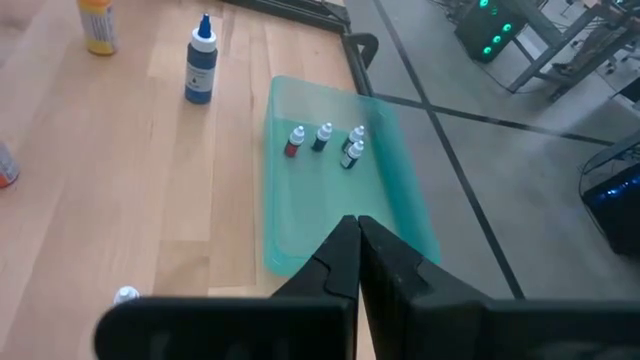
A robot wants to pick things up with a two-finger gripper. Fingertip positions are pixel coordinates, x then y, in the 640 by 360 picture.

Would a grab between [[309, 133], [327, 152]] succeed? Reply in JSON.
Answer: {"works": true}

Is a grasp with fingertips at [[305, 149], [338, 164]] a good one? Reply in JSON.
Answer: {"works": false, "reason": "misses"}

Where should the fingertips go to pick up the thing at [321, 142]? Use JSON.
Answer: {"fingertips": [[312, 133], [327, 151]]}

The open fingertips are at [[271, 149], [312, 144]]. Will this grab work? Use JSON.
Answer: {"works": true}

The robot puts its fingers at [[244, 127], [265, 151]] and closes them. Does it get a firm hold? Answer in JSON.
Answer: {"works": false, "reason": "misses"}

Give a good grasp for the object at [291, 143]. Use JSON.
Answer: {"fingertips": [[280, 141], [305, 152]]}

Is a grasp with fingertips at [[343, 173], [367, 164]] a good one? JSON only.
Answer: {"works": false, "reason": "slips"}

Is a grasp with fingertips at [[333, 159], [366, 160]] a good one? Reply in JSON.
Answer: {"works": true}

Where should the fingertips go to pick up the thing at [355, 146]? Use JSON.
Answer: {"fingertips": [[338, 151], [360, 167]]}

